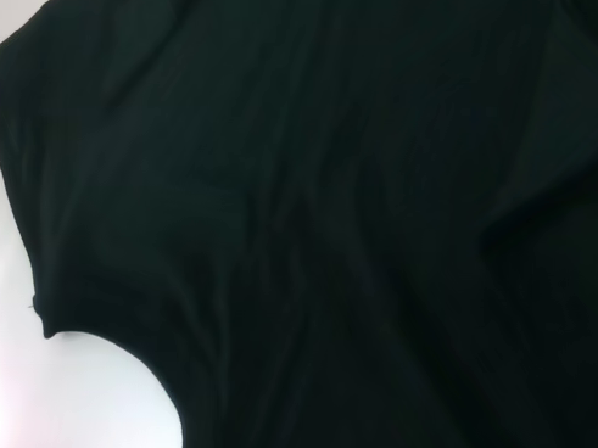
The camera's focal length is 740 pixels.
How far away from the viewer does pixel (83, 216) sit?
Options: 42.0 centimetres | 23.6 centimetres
42.0 centimetres
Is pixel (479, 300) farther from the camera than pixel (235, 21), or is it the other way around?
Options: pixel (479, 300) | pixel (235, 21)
pixel (235, 21)
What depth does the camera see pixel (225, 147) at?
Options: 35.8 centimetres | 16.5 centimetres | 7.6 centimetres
35.8 centimetres
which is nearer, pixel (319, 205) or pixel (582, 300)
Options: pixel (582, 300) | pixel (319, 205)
pixel (582, 300)
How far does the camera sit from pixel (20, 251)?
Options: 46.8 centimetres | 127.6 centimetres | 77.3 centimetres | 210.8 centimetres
46.8 centimetres
